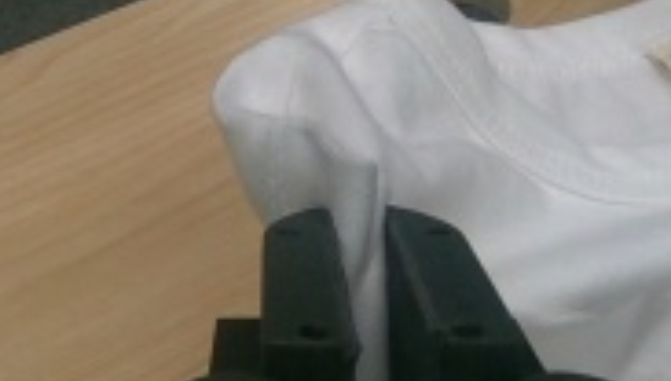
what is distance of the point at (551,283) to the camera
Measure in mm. approximately 125 mm
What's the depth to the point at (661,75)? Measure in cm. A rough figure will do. approximately 18 cm
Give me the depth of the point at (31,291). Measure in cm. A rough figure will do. approximately 27 cm
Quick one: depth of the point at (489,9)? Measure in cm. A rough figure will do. approximately 36 cm
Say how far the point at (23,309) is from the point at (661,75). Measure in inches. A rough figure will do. approximately 8 in
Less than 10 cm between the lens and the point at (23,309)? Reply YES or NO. NO
